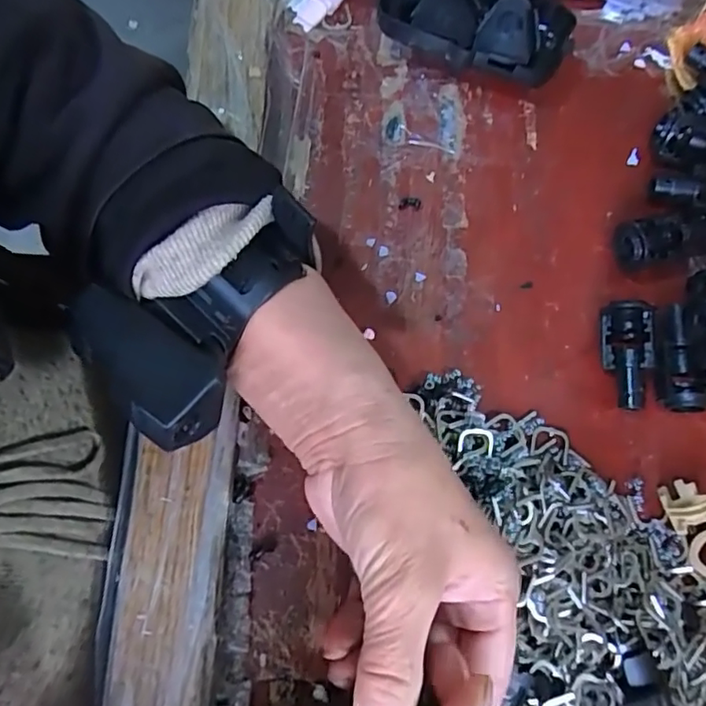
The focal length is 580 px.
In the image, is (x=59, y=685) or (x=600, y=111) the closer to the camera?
(x=59, y=685)

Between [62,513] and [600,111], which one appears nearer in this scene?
[62,513]

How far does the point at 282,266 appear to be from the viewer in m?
0.219

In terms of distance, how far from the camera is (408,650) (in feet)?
0.587

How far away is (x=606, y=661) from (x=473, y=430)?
0.111 meters

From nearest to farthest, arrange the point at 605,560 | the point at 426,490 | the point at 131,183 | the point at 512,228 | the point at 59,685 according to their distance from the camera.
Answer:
the point at 426,490 < the point at 131,183 < the point at 59,685 < the point at 605,560 < the point at 512,228

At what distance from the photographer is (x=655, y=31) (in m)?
0.346

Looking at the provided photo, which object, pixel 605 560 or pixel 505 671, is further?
pixel 605 560

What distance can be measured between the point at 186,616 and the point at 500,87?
32.1cm

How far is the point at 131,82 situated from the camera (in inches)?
9.02

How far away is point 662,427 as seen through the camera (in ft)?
0.947

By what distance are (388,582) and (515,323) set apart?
6.52 inches

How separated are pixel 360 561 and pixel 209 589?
0.332 feet

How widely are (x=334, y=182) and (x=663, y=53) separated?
21.6 cm

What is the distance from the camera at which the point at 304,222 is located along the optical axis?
20.9 cm

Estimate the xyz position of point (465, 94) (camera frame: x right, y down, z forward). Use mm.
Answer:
(67, -154, 331)

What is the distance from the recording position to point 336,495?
201 millimetres

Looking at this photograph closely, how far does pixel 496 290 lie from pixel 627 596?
6.14 inches

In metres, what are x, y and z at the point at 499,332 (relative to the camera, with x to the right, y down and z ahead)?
(0.077, -0.011, 0.301)

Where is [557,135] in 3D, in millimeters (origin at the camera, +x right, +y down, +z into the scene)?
(119, -127, 326)

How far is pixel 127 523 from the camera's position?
0.867 feet

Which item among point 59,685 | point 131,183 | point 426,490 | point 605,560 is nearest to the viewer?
point 426,490

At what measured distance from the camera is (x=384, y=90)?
33.0cm
